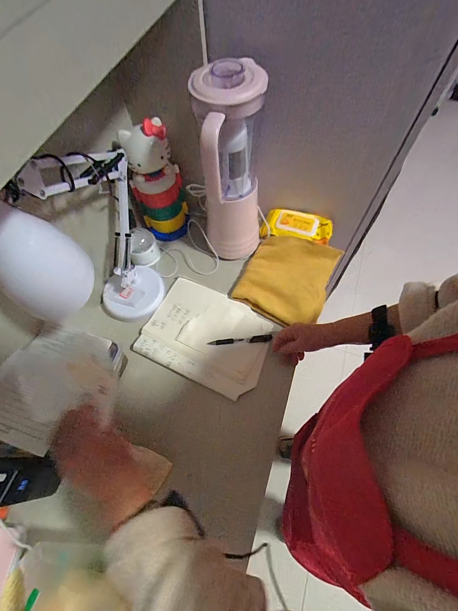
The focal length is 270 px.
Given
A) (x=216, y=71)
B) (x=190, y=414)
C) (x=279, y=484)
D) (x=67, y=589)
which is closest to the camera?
(x=67, y=589)

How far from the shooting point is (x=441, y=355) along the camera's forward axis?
22.1 centimetres

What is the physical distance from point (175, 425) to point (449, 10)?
740mm

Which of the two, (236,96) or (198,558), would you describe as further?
(236,96)

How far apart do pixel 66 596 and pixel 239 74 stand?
0.769 metres

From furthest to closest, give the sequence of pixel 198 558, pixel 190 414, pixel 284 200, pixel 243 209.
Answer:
1. pixel 284 200
2. pixel 243 209
3. pixel 190 414
4. pixel 198 558

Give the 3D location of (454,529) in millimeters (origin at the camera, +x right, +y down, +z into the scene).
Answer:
(124, 124, 140)

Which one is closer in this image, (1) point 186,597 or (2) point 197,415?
(1) point 186,597

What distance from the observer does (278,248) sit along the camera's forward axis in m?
0.673

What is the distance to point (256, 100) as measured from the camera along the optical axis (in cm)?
43.3

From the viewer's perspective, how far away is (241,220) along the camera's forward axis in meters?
0.620

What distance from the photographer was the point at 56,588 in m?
0.323

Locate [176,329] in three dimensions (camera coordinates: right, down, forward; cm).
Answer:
(-12.1, 5.7, 60.6)

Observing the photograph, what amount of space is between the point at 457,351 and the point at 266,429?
1.355 ft

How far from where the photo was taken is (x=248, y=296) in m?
0.628

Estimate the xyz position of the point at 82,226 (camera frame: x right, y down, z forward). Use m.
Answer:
(-0.301, -0.158, 0.562)

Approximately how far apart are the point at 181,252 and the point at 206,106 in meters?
0.352

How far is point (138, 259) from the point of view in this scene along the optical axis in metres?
0.684

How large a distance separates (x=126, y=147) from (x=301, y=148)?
0.347 metres

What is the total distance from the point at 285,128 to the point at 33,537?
842mm

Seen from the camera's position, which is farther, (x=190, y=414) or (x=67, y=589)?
(x=190, y=414)

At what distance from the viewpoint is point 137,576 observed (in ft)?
0.779

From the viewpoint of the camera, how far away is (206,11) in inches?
18.23
